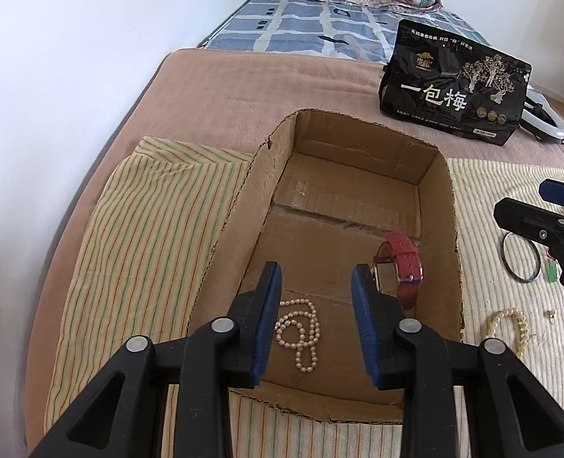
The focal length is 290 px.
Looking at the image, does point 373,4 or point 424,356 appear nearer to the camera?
point 424,356

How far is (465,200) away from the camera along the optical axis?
0.987ft

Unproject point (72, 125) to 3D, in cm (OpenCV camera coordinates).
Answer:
(-27.0, -11.9, 27.4)

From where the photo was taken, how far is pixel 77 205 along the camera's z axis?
287 millimetres

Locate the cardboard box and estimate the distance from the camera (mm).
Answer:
[244, 203], 227 mm

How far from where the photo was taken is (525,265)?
0.249m

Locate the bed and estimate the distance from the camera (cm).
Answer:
(230, 92), 40.7 cm

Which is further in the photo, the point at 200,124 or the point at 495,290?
the point at 200,124

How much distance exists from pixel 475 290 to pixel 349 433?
18.4 centimetres

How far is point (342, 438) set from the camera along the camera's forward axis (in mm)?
180

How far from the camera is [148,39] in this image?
0.377 m

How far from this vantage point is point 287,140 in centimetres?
29.3

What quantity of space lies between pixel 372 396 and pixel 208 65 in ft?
1.754

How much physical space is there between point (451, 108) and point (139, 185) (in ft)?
1.443

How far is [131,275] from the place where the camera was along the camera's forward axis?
0.245 metres

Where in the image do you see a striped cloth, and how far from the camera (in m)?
(137, 231), 0.268 m

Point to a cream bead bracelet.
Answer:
[507,324]

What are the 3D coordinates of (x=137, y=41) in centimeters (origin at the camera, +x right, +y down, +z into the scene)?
(-24.8, -29.2, 34.9)

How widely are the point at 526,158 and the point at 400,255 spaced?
1.294 feet

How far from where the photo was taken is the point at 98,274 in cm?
24.4

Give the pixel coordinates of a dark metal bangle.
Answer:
(520, 257)

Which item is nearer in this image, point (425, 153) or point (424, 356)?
point (424, 356)
